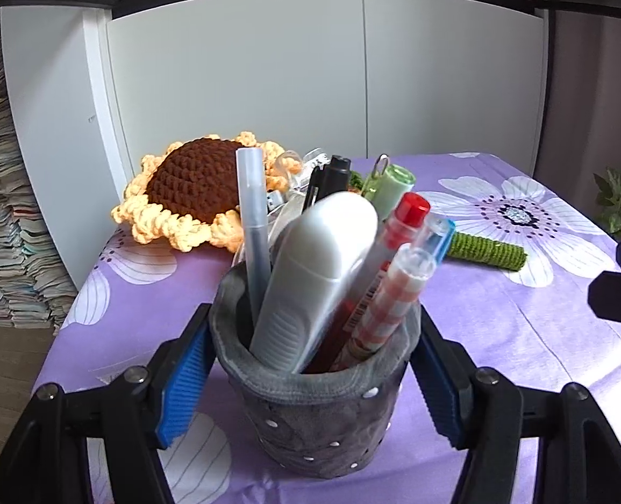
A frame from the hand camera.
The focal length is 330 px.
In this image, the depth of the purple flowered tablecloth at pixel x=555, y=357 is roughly 17.4 centimeters.
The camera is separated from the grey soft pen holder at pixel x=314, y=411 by 8.3 centimeters.
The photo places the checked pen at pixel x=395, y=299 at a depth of 7.4 centimeters.
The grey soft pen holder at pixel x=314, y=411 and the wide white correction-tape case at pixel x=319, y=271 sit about 4.3 centimeters from each other.
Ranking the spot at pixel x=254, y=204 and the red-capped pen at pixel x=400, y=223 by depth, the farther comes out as the spot at pixel x=254, y=204.
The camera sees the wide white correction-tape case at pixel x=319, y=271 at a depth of 6.6 centimeters.
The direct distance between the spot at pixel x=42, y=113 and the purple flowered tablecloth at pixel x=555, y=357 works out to 83.3 centimeters.
